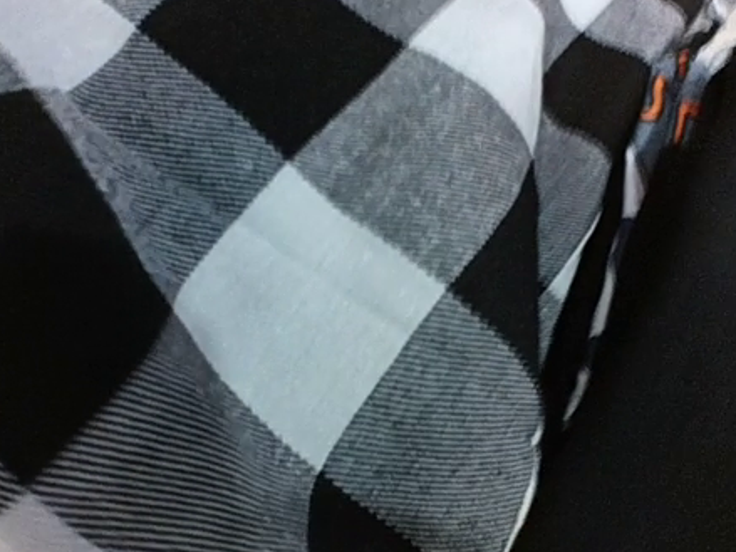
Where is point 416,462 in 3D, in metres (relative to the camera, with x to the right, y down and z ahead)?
(0.010, 0.036, 0.108)

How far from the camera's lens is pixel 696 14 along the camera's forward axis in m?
0.198

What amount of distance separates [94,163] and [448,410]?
82mm

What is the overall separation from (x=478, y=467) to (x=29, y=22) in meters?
0.126

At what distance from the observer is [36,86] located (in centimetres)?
8.7

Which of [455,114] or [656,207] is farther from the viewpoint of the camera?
[656,207]

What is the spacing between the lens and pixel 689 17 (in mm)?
196

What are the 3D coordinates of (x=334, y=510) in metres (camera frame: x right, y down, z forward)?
(-0.006, 0.042, 0.097)

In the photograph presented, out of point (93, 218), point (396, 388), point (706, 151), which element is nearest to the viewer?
point (93, 218)

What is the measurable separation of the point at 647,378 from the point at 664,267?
3.0 centimetres

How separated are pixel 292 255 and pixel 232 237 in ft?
0.039

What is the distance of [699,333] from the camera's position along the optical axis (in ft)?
0.424

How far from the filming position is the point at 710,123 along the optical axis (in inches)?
5.83

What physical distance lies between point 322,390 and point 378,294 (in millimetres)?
22

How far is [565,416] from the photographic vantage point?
0.434 feet

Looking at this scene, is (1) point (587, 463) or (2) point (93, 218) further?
(1) point (587, 463)

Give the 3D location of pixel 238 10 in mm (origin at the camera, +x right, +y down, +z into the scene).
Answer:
(-27, -56, 111)

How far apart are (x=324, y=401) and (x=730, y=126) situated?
142 millimetres

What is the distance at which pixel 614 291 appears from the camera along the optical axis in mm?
144

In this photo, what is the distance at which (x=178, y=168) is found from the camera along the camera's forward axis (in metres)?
0.101

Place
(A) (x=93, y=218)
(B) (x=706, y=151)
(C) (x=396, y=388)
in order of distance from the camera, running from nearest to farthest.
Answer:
1. (A) (x=93, y=218)
2. (C) (x=396, y=388)
3. (B) (x=706, y=151)

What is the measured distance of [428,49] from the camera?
4.90 inches

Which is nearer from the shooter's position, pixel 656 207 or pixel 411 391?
pixel 411 391
